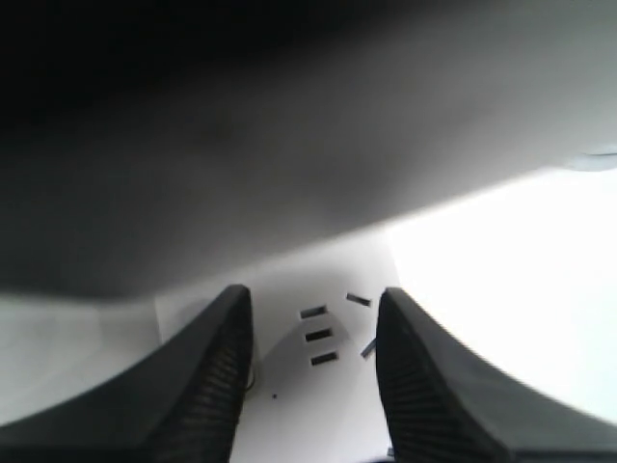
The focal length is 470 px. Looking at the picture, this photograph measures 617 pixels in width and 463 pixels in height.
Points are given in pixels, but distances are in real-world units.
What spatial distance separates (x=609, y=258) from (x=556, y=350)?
0.045 meters

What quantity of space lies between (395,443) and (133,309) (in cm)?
8.0

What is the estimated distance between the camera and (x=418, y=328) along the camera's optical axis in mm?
93

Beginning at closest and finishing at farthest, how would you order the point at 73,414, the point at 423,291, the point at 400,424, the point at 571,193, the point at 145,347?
the point at 73,414, the point at 400,424, the point at 145,347, the point at 423,291, the point at 571,193

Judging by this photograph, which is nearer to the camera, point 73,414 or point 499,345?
point 73,414

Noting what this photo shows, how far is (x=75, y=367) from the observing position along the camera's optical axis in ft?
0.426

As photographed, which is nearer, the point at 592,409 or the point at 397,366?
the point at 397,366

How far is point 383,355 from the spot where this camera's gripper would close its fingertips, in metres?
0.019

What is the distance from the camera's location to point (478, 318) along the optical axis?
0.540 ft

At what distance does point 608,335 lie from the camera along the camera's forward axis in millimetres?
176

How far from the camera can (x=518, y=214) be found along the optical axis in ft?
0.589

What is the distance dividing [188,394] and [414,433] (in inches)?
1.65

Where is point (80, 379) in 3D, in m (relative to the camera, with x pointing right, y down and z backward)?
(-0.061, 0.045, -0.130)

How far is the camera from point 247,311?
0.360 ft

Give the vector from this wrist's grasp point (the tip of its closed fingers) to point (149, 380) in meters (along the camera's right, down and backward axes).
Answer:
(-0.025, -0.008, 0.048)

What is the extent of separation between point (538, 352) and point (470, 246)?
0.043 m

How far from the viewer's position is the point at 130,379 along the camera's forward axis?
0.073 m

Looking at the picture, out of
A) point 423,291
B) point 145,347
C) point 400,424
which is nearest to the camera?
point 400,424

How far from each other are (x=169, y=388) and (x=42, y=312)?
8.1 centimetres

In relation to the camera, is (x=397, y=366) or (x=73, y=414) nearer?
(x=73, y=414)

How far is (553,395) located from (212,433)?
5.26 inches

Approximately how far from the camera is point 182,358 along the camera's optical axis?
8.0cm

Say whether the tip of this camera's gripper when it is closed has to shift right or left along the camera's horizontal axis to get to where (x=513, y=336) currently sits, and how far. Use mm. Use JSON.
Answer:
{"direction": "right", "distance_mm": 70}

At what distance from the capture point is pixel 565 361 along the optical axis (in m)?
0.169

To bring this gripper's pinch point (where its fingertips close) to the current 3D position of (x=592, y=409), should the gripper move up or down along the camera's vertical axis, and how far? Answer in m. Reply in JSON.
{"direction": "down", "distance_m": 0.035}

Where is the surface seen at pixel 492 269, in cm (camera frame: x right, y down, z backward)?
(6.6, 2.1, -17.1)

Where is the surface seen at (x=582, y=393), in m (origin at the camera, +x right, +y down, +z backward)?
(0.096, 0.063, -0.168)
